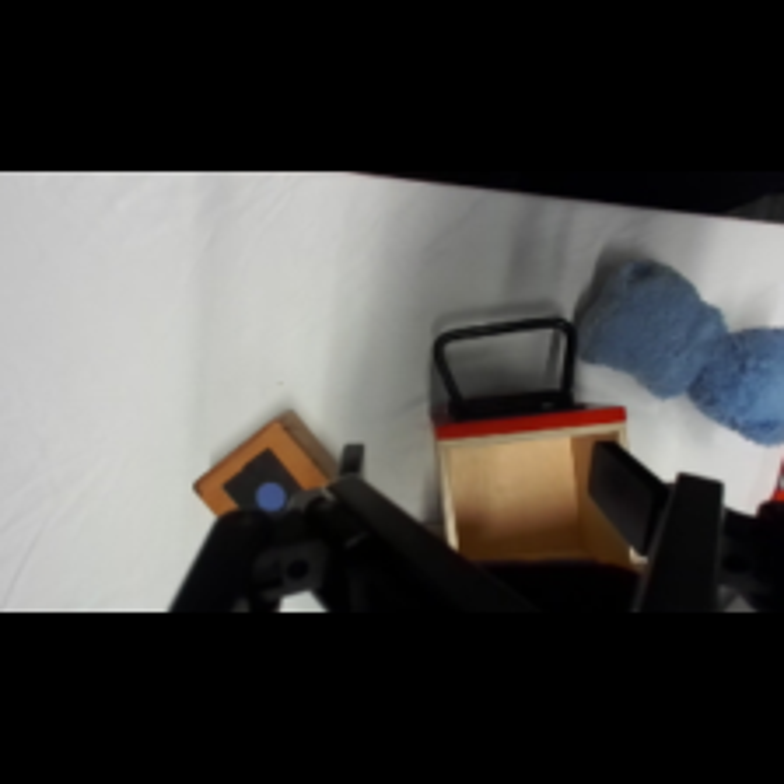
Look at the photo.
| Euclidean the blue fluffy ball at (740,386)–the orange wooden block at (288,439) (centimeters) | 31.2 |
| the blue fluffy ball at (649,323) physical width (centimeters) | 8.5 |
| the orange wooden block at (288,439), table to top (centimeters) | 3.7 |
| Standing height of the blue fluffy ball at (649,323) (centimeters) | 5.7 |
